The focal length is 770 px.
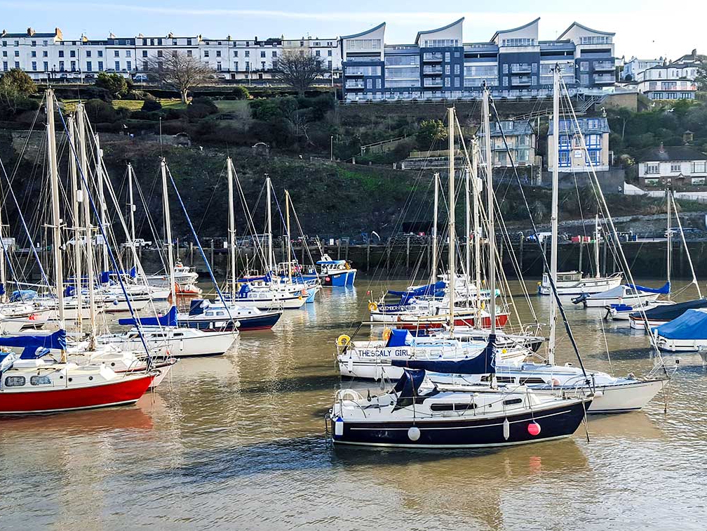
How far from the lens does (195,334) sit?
29153 mm

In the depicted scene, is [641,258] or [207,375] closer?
[207,375]

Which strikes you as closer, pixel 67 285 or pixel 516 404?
pixel 516 404

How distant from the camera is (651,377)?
24.0 m

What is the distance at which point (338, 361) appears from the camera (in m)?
25.2

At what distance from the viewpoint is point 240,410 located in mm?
22179

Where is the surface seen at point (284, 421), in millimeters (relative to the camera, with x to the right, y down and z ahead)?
(-1874, 4223, 20919)

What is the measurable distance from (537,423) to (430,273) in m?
39.0

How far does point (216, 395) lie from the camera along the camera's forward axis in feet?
78.4

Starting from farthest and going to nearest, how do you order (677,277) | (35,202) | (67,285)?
(35,202), (677,277), (67,285)

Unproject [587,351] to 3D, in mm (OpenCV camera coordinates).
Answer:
(8983, 3296, 29941)

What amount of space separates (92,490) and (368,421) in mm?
6169

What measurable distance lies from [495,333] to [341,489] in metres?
9.43

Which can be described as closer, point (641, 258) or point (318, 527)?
point (318, 527)

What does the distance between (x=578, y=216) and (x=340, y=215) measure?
2139 centimetres

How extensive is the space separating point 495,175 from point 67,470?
61.9m

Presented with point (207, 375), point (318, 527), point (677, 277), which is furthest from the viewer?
point (677, 277)

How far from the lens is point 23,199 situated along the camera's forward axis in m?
72.9

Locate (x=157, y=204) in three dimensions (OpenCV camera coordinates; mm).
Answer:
(-19055, -5964, 74279)

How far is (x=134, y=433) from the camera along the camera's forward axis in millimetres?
19914

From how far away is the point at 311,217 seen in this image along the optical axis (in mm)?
72647

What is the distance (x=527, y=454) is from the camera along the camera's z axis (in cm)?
1773

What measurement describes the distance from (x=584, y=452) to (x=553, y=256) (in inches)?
216
